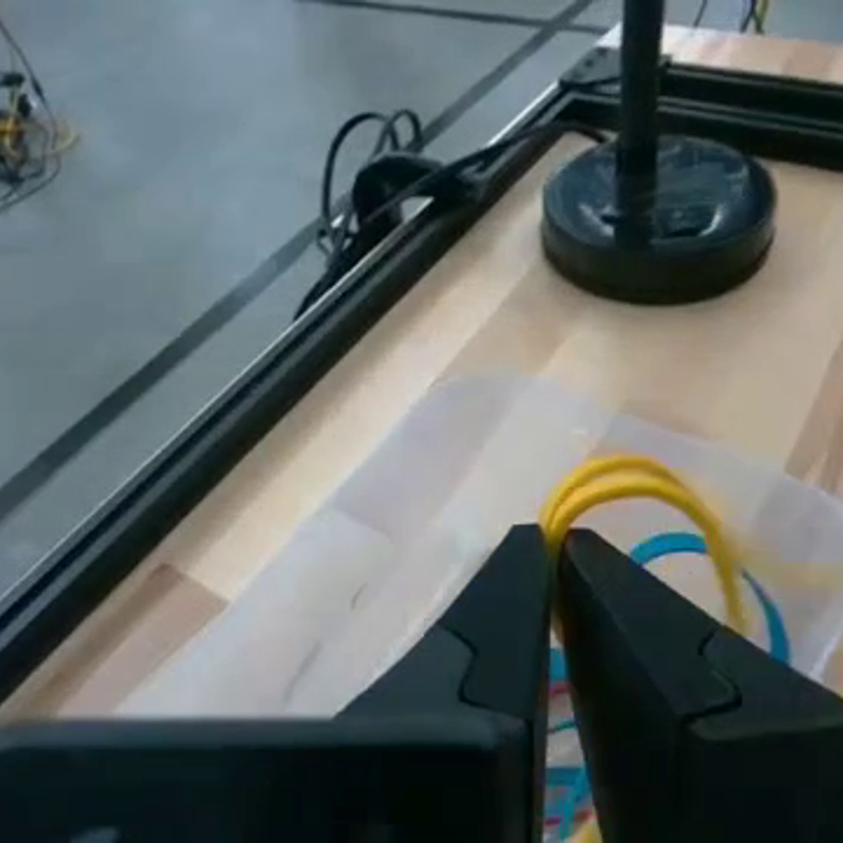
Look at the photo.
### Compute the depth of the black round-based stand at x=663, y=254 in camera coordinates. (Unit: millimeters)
375 millimeters from the camera.

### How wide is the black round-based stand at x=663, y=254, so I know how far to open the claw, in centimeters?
The black round-based stand at x=663, y=254: about 11.6 centimeters.

